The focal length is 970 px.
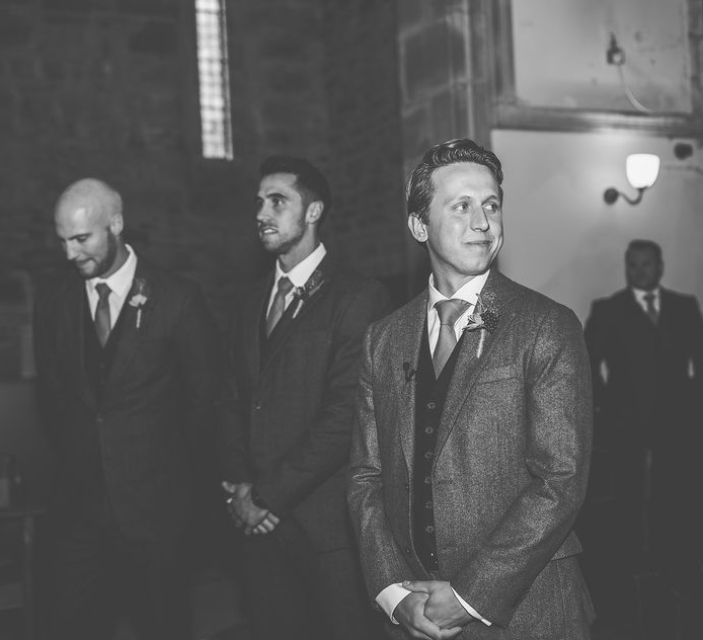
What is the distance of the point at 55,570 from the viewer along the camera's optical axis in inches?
116

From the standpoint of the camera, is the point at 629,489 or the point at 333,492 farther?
the point at 629,489

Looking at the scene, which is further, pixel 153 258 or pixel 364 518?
pixel 153 258

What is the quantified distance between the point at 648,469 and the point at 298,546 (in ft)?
4.17

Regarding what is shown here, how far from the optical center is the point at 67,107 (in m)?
9.28

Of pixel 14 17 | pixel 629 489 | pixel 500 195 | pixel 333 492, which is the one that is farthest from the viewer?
pixel 14 17

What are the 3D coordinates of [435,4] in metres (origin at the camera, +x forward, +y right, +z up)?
(6.01, 0.51, 1.94)

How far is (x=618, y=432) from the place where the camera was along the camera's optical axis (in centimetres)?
523

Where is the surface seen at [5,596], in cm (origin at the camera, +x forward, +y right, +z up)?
(355, -127, -102)

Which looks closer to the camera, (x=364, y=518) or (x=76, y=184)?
(x=364, y=518)

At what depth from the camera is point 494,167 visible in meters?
2.03

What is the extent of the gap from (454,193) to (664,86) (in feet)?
18.4

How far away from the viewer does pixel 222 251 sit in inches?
388

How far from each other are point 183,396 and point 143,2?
7.54 meters

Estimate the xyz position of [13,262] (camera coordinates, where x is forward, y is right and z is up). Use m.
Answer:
(8.94, -3.12, 0.53)

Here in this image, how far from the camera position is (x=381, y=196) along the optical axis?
9.60 m

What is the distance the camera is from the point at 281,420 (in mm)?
2844

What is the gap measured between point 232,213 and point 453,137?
4464 mm

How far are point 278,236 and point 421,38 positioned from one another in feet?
11.6

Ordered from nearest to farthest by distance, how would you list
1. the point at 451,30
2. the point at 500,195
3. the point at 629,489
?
the point at 500,195 → the point at 629,489 → the point at 451,30

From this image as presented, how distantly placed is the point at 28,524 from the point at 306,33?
8.02 meters

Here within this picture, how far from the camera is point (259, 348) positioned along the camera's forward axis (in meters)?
2.97

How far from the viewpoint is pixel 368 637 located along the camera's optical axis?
9.12 feet
